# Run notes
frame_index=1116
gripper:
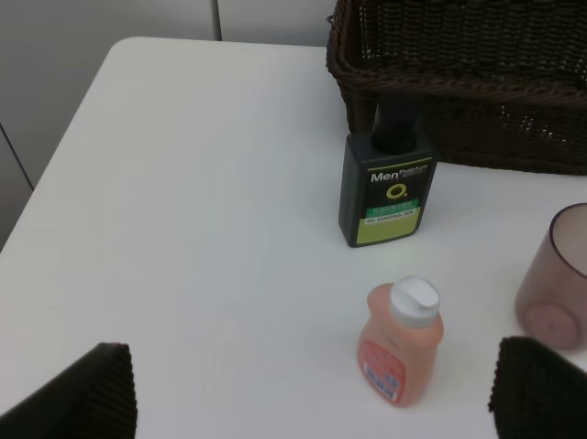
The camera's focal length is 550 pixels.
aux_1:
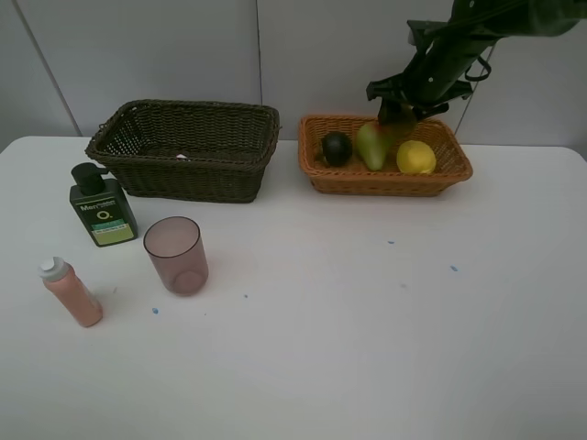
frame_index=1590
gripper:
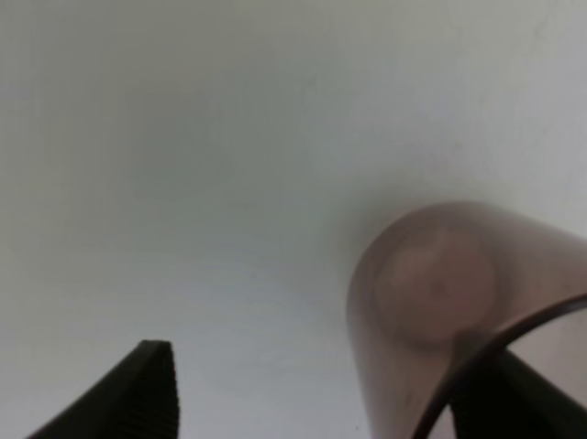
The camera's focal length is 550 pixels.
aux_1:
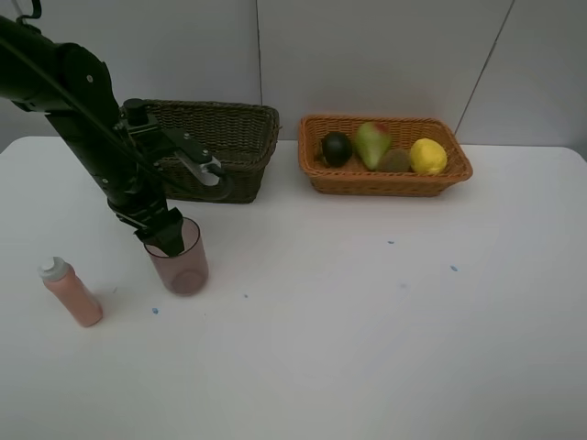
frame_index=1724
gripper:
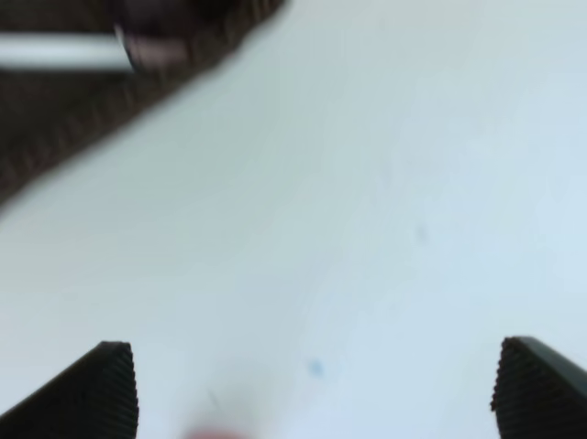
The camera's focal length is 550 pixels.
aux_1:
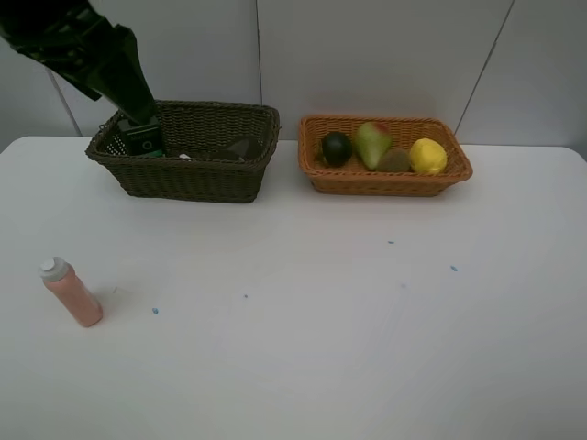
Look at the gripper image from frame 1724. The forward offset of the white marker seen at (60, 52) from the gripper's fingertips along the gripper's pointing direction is 272 millimeters.
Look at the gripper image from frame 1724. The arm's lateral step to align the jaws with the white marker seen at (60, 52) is 154 millimeters to the left.
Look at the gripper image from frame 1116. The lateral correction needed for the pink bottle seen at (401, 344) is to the right.
